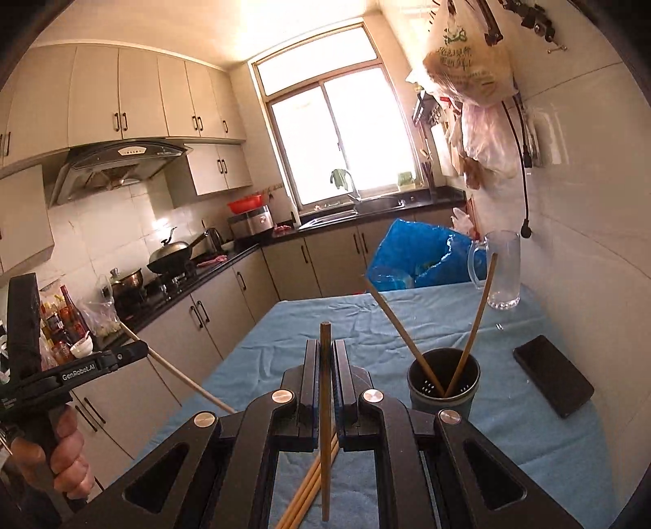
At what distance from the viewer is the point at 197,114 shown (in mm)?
1410

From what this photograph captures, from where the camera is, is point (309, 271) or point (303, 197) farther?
point (303, 197)

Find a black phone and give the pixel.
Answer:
[553,374]

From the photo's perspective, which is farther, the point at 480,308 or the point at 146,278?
the point at 146,278

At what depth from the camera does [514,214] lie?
2.024ft

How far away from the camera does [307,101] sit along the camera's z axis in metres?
1.824

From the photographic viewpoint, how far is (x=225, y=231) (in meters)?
2.187

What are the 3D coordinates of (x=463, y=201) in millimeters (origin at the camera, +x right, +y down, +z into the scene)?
(833, -470, 1239)

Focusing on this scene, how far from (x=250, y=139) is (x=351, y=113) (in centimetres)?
95.4

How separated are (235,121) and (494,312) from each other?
2396 millimetres

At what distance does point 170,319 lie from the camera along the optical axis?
1017 mm

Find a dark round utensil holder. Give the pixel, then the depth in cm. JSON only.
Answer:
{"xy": [443, 390], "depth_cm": 24.7}

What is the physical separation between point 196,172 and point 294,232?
872 mm

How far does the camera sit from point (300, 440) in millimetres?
63

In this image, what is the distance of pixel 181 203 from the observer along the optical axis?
1.621m

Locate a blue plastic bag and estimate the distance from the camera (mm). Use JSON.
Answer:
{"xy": [419, 256], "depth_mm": 849}

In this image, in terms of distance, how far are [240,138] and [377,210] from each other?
1.434 metres

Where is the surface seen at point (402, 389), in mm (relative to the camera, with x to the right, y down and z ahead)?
(124, 163, 342)

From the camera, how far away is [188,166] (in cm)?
146.5

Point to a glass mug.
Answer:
[503,271]

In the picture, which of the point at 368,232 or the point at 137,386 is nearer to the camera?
the point at 137,386
